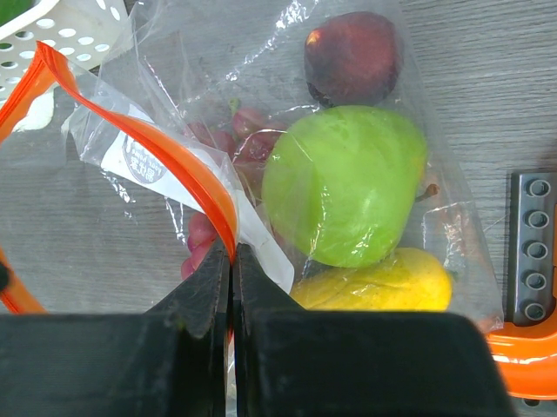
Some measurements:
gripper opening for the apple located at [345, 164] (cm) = 7
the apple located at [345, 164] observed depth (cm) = 16
